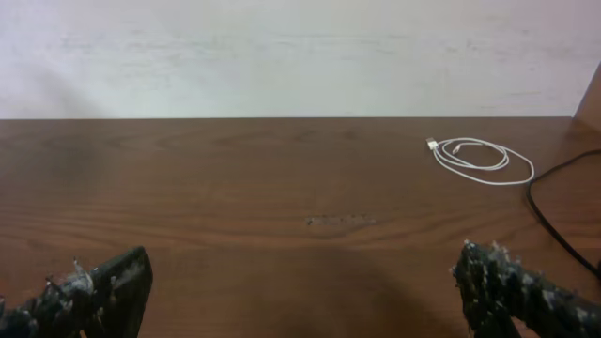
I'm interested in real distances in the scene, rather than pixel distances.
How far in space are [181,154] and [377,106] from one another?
377mm

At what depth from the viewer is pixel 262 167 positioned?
0.461 metres

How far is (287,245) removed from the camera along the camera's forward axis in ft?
1.071

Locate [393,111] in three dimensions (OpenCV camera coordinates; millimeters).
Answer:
(193, -113, 611)

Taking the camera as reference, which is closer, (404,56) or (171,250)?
(171,250)

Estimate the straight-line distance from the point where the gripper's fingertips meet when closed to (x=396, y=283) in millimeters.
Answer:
224

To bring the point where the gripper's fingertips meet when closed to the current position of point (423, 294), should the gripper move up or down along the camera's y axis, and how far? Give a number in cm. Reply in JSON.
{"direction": "down", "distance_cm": 8.0}

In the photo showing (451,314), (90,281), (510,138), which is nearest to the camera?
(90,281)

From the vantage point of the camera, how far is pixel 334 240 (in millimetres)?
331

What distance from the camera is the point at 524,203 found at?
0.382 meters

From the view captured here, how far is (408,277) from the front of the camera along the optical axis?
290 mm

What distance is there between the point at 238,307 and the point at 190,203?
0.552 feet

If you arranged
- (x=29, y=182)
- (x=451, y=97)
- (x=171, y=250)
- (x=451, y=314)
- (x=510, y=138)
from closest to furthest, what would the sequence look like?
1. (x=451, y=314)
2. (x=171, y=250)
3. (x=29, y=182)
4. (x=510, y=138)
5. (x=451, y=97)

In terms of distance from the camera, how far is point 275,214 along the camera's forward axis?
0.370 meters

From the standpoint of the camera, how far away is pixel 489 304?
8.1 cm

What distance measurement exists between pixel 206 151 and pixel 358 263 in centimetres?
31.4

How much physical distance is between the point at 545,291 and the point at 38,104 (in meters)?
0.809

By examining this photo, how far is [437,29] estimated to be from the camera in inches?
20.97

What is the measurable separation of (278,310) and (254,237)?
93 mm

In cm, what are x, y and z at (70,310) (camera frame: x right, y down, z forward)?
(-4.8, 3.0, 6.3)

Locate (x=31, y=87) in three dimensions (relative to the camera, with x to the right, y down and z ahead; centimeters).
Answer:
(-52.4, -15.7, 59.4)

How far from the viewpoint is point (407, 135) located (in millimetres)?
547

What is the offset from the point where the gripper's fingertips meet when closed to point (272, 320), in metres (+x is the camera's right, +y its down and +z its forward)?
(-0.021, 0.094, 0.160)

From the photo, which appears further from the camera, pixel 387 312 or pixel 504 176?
pixel 504 176

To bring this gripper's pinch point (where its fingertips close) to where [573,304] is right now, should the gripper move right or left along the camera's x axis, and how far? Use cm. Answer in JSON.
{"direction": "right", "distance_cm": 5.4}

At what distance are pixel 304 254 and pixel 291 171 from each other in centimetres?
16.0

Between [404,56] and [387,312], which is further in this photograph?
[404,56]
